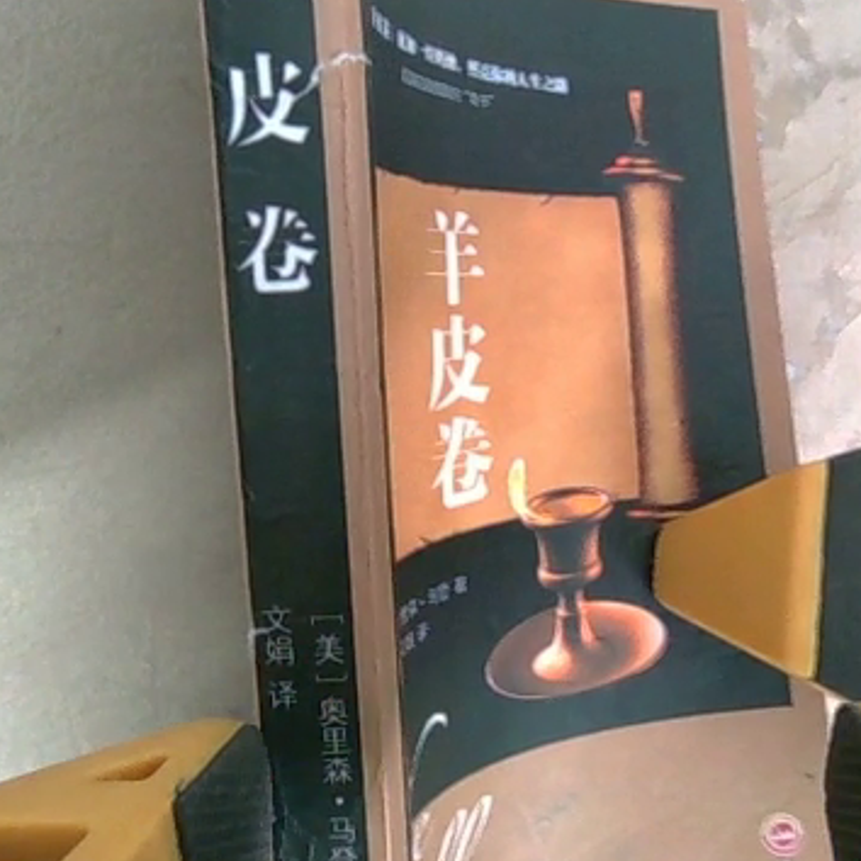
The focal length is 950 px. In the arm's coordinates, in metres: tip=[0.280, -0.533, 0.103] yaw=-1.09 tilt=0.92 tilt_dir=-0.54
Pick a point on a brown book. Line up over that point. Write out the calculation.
Brown book: at (507, 327)
Where the gripper would land: (165, 615)
Gap right in the picture ≈ 0.052 m
Gap up in the picture ≈ 0.046 m
Picture right, in the arm's axes = (cos(yaw), sin(yaw)) = (cos(-1.09), sin(-1.09)) = (0.462, -0.887)
Picture up, in the arm's axes = (-sin(yaw), cos(yaw)) = (0.887, 0.462)
Move = gap right × picture right + gap up × picture up = 0.052 × (0.462, -0.887) + 0.046 × (0.887, 0.462) = (0.065, -0.025) m
New position = tip + move = (0.280, -0.533) + (0.065, -0.025) = (0.345, -0.558) m
Distance to move = √(0.065² + (-0.025)²) = 0.070 m
Already lined up (within 0.02 m)? 0.070 ≥ 0.02, so no
